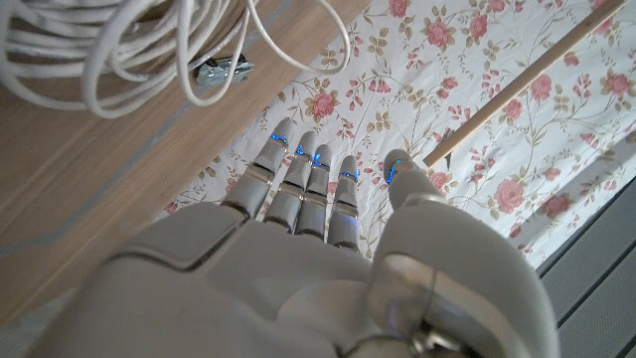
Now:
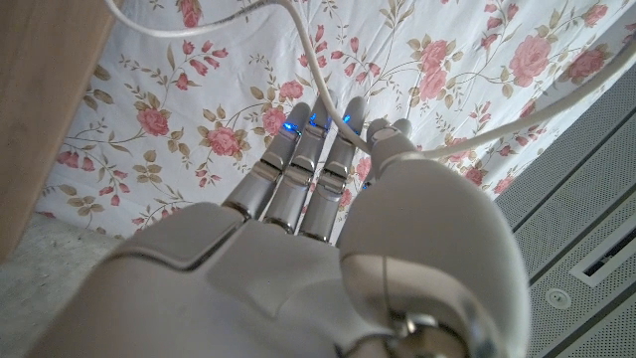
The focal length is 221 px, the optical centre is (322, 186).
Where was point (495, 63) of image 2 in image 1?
[483, 193]
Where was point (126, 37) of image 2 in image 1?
[239, 141]
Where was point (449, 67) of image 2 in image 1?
[448, 190]
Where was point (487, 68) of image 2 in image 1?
[477, 195]
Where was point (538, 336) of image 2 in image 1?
out of view
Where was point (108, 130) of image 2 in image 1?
[204, 193]
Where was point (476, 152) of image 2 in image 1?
hidden
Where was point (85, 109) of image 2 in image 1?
[197, 177]
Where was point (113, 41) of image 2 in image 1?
[231, 142]
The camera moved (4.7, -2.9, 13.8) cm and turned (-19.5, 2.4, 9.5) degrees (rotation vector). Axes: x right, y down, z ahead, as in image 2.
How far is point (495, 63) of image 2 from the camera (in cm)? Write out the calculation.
Match in image 1: (483, 193)
Lens distortion: small, but non-square pixels can throw off triangulation
Estimated depth ≈ 44.7 cm
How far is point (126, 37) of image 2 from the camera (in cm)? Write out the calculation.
Match in image 1: (239, 141)
Lens distortion: small, but non-square pixels can throw off triangulation
Estimated depth ≈ 34.3 cm
